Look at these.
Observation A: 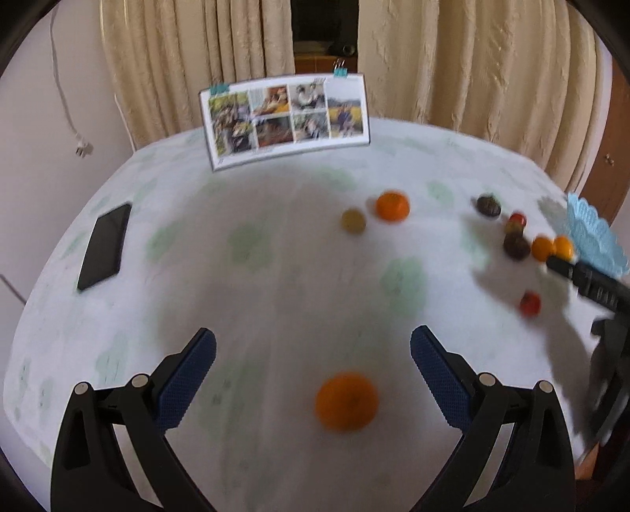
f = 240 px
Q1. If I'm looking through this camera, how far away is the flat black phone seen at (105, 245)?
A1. about 241 millimetres

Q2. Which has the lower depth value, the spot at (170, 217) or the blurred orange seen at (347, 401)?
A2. the blurred orange seen at (347, 401)

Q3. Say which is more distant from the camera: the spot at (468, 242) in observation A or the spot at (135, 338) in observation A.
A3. the spot at (468, 242) in observation A

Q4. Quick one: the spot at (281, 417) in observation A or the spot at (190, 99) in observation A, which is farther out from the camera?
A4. the spot at (190, 99) in observation A

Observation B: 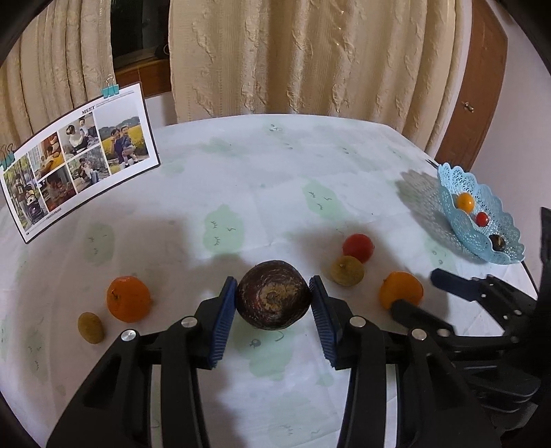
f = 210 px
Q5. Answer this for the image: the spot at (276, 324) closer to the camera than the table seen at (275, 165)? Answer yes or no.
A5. yes

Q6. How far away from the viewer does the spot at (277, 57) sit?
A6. about 479 millimetres

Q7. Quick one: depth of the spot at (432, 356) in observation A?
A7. about 84 millimetres

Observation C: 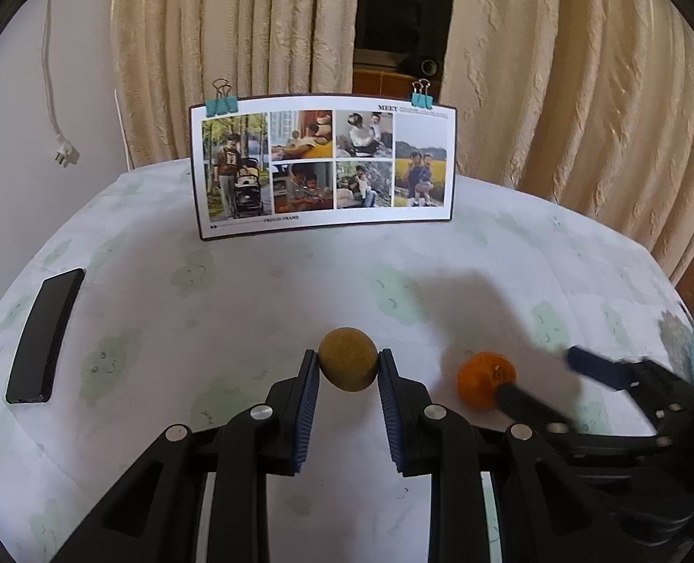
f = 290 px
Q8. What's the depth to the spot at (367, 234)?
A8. about 299 millimetres

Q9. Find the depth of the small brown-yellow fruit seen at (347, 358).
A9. about 111 millimetres

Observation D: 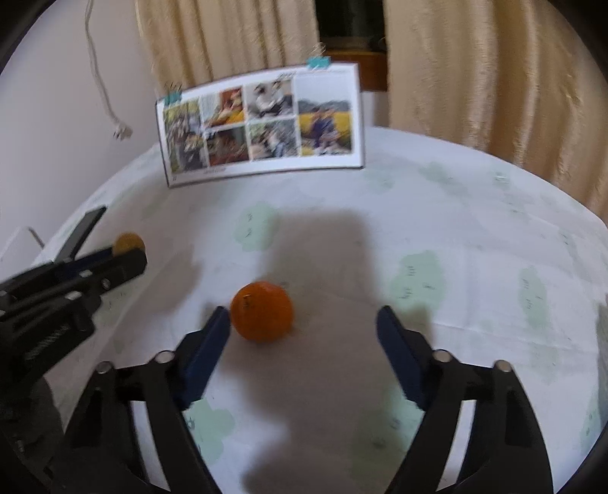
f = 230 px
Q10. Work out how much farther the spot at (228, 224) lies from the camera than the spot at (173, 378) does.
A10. about 170 millimetres

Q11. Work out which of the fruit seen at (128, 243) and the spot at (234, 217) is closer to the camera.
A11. the fruit seen at (128, 243)

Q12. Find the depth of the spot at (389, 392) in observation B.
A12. about 109 millimetres

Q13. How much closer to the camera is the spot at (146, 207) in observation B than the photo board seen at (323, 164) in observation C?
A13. 47 millimetres

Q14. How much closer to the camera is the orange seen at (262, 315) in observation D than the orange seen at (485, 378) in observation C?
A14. 23 millimetres

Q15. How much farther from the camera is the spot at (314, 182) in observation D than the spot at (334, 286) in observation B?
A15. 94 millimetres

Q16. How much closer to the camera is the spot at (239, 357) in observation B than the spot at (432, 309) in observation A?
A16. 60 millimetres

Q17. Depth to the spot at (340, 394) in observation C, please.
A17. about 167 millimetres

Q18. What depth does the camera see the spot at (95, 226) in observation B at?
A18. about 199 millimetres

